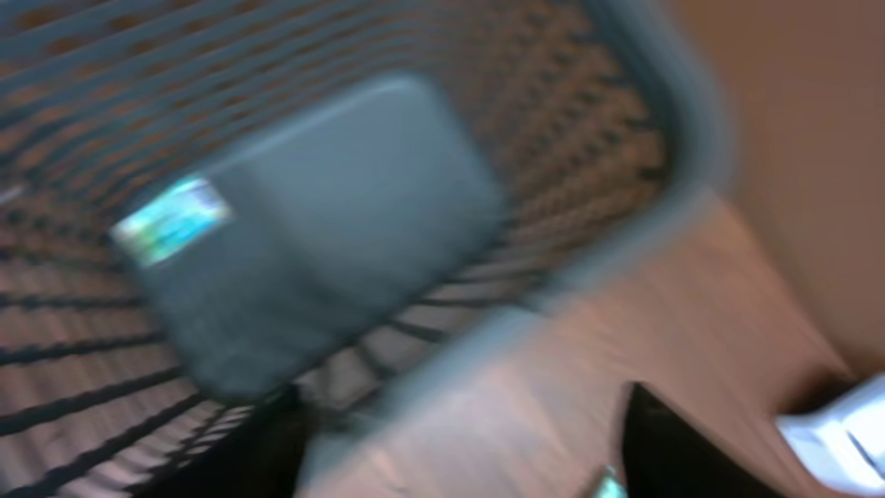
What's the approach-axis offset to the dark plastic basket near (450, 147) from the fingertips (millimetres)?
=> I'd say 430mm.
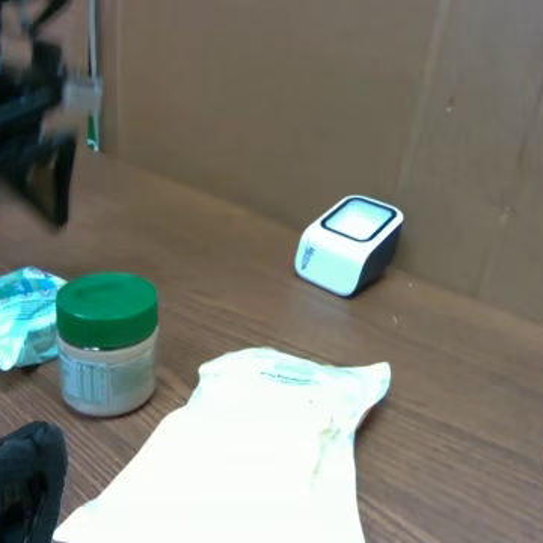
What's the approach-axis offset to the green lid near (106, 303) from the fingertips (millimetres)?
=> I'd say 214mm.
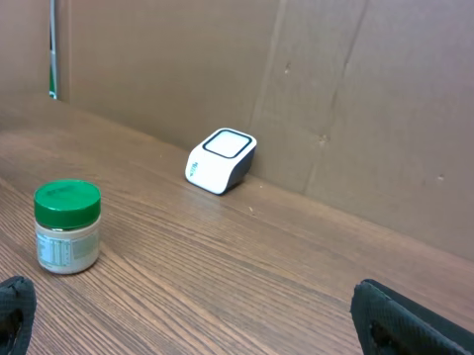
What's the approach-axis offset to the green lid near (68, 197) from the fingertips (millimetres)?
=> I'd say 218mm.
